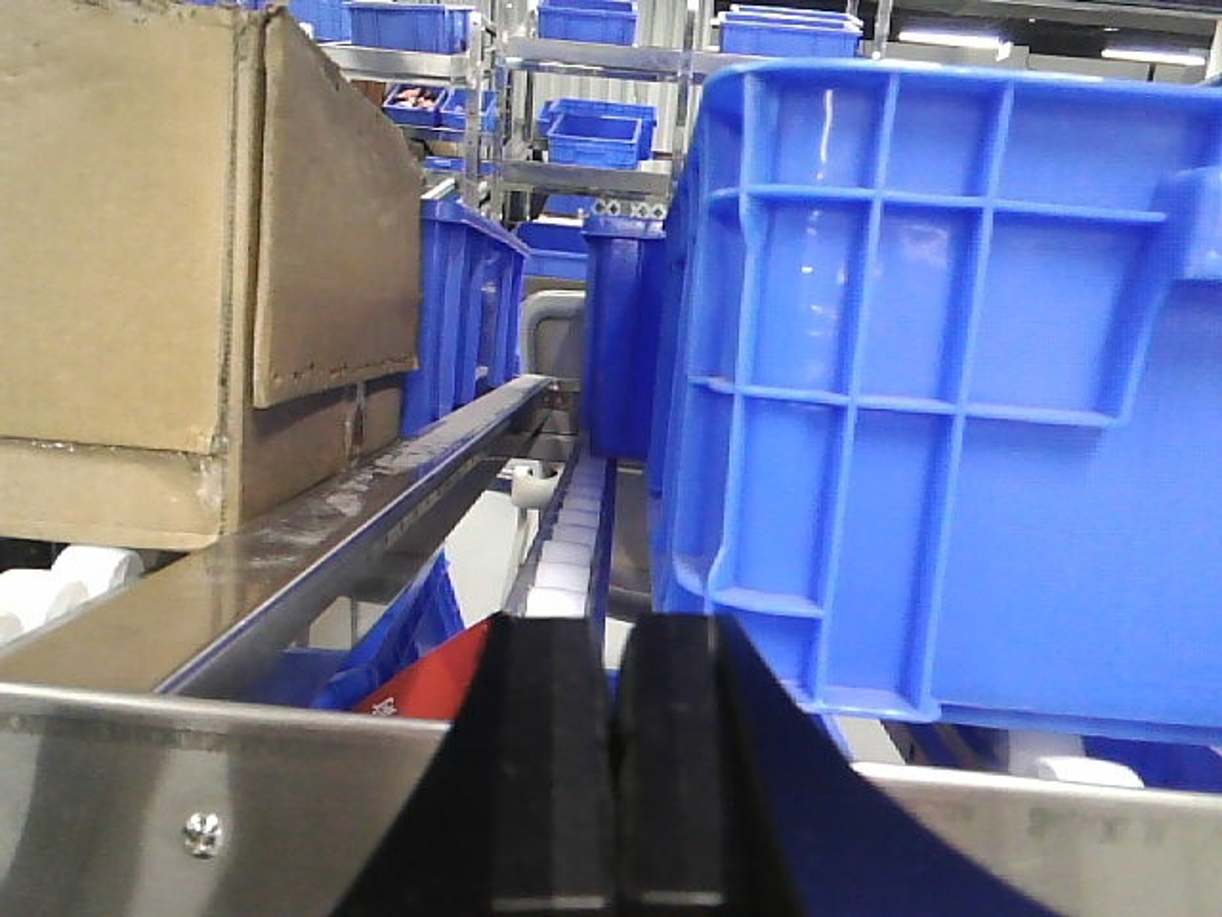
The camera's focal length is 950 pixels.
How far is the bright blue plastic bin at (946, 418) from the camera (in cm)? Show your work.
True size ≈ 17.1 cm
Opposite edges: (931, 720), (965, 69)
Size in pixels = √((965 − 931)² + (720 − 69)²) = 652 px
Depth = focal length × true size ÷ size in pixels = 950 × 17.1 ÷ 652 = 24.9 cm
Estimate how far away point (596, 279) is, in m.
0.67
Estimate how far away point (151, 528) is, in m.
0.34
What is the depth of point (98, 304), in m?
0.33
